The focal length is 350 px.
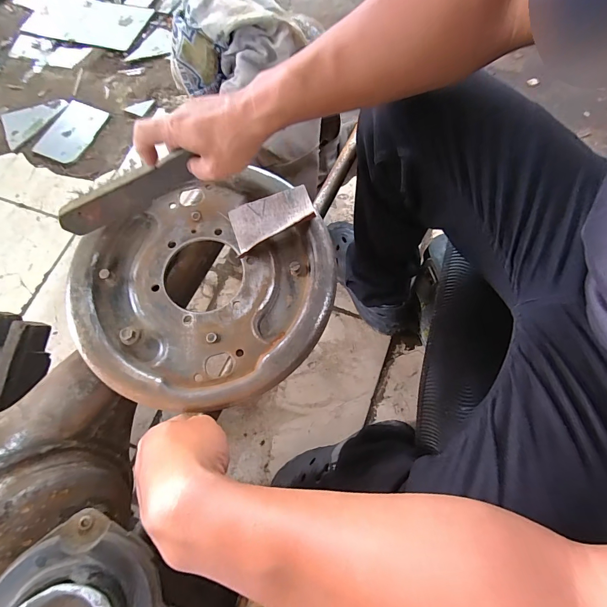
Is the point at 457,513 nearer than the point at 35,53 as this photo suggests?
Yes

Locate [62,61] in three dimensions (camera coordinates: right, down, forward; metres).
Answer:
(-0.691, -0.693, 1.051)

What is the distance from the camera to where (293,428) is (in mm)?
685

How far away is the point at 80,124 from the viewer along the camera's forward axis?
95.3 cm

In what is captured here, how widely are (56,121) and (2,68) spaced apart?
0.272 m

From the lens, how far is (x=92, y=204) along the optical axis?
0.385m

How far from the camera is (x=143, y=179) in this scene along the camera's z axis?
390 millimetres

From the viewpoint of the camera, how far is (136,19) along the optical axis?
3.550 feet

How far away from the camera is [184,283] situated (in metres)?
0.476

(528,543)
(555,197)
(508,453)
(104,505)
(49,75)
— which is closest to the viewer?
(528,543)

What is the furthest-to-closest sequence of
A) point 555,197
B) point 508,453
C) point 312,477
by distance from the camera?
point 312,477 > point 555,197 > point 508,453

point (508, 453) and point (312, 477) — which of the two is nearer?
point (508, 453)

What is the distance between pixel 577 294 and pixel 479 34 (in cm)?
23.6

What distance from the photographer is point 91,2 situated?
1.085 meters

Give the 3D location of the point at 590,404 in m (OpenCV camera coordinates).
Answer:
(0.229, 0.081, 0.266)

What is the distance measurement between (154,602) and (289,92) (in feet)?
1.473

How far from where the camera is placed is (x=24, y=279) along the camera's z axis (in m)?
0.815

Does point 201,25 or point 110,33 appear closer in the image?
point 201,25

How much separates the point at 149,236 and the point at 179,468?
1.005ft

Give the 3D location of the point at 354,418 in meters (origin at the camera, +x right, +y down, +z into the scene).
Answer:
(0.103, 0.227, 0.676)

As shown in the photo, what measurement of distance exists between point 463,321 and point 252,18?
47.6cm

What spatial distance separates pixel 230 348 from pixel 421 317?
42.9 centimetres

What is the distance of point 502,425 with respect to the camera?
278 mm
